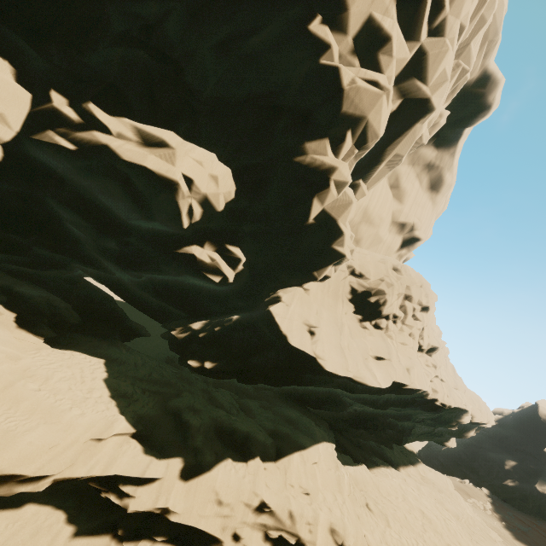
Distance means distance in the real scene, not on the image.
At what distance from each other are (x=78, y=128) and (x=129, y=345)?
50062 millimetres

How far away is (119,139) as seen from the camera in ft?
33.3

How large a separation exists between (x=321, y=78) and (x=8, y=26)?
40.4 ft

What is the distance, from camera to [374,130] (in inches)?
548

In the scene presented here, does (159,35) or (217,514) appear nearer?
(217,514)

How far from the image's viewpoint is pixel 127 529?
9.30 metres

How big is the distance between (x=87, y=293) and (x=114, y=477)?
1193 cm

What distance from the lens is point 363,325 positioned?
16438 millimetres

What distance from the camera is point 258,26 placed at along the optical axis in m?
11.7

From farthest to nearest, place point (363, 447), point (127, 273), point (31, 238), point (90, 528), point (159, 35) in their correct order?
point (363, 447)
point (127, 273)
point (31, 238)
point (159, 35)
point (90, 528)

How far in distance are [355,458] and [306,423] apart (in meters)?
11.0

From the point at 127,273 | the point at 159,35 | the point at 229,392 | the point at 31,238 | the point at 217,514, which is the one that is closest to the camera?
the point at 217,514

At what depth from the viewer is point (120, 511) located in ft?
30.7

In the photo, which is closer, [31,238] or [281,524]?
[281,524]

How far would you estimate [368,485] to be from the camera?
55.6 feet

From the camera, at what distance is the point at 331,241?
1514cm

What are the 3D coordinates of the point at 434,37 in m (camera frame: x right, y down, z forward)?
(8.11, -11.83, 13.69)

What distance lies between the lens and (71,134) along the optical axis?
10039mm

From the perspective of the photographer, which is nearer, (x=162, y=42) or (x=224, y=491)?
(x=224, y=491)

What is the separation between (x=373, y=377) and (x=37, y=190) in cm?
1630

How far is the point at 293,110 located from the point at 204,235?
7.06 m

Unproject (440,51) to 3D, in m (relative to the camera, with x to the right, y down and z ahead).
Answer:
(8.52, -11.26, 13.88)

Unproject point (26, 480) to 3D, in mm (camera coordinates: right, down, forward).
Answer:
(-7043, 5945, 7812)
